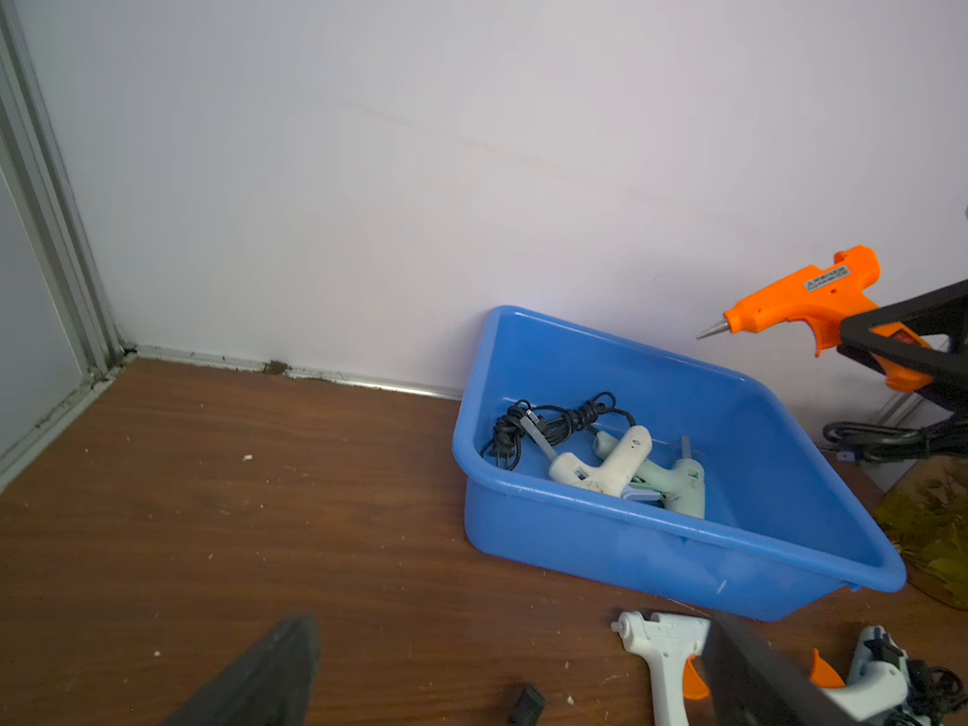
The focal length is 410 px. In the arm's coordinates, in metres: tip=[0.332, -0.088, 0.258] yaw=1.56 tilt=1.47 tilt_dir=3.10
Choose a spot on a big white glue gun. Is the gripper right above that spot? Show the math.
Big white glue gun: at (668, 639)
Where the gripper would land: below the picture
Error right in the picture ~ 0.209 m
Error up in the picture ~ 0.130 m
Picture right, in the arm's axes = (cos(yaw), sin(yaw)) = (cos(1.56), sin(1.56)) = (0.011, 1.000)
Picture up, in the arm's axes = (-sin(yaw), cos(yaw)) = (-1.000, 0.011)
Move = error right * picture right + error up * picture up = 0.209 * (0.011, 1.000) + 0.130 * (-1.000, 0.011) = (-0.128, 0.210) m
Goal = tip + move = (0.332, -0.088) + (-0.128, 0.210) = (0.204, 0.122) m
Distance to move = sqrt((-0.128)**2 + 0.210**2) = 0.246 m
Lined up (within 0.02 m)? 0.246 >= 0.02, so no
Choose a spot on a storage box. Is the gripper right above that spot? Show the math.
Storage box: at (552, 533)
Where the gripper would land: below the picture
Error right in the picture ~ 0.093 m
Error up in the picture ~ 0.176 m
Picture right, in the arm's axes = (cos(yaw), sin(yaw)) = (cos(1.56), sin(1.56)) = (0.011, 1.000)
Picture up, in the arm's axes = (-sin(yaw), cos(yaw)) = (-1.000, 0.011)
Move = error right * picture right + error up * picture up = 0.093 * (0.011, 1.000) + 0.176 * (-1.000, 0.011) = (-0.175, 0.095) m
Goal = tip + move = (0.332, -0.088) + (-0.175, 0.095) = (0.157, 0.007) m
Distance to move = sqrt((-0.175)**2 + 0.095**2) = 0.199 m
Lined up (within 0.02 m)? 0.199 >= 0.02, so no
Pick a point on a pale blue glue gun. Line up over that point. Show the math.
Pale blue glue gun: at (680, 480)
Where the gripper would land: below the picture
Error right in the picture ~ 0.272 m
Error up in the picture ~ 0.295 m
Picture right, in the arm's axes = (cos(yaw), sin(yaw)) = (cos(1.56), sin(1.56)) = (0.011, 1.000)
Picture up, in the arm's axes = (-sin(yaw), cos(yaw)) = (-1.000, 0.011)
Move = error right * picture right + error up * picture up = 0.272 * (0.011, 1.000) + 0.295 * (-1.000, 0.011) = (-0.292, 0.275) m
Goal = tip + move = (0.332, -0.088) + (-0.292, 0.275) = (0.040, 0.187) m
Distance to move = sqrt((-0.292)**2 + 0.275**2) = 0.401 m
Already lined up (within 0.02 m)? 0.401 >= 0.02, so no
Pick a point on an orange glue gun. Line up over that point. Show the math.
Orange glue gun: at (818, 296)
Where the gripper would land: below the picture
Error right in the picture ~ 0.237 m
Error up in the picture ~ 0.242 m
Picture right, in the arm's axes = (cos(yaw), sin(yaw)) = (cos(1.56), sin(1.56)) = (0.011, 1.000)
Picture up, in the arm's axes = (-sin(yaw), cos(yaw)) = (-1.000, 0.011)
Move = error right * picture right + error up * picture up = 0.237 * (0.011, 1.000) + 0.242 * (-1.000, 0.011) = (-0.239, 0.240) m
Goal = tip + move = (0.332, -0.088) + (-0.239, 0.240) = (0.093, 0.152) m
Distance to move = sqrt((-0.239)**2 + 0.240**2) = 0.339 m
Already lined up (within 0.02 m)? 0.339 >= 0.02, so no
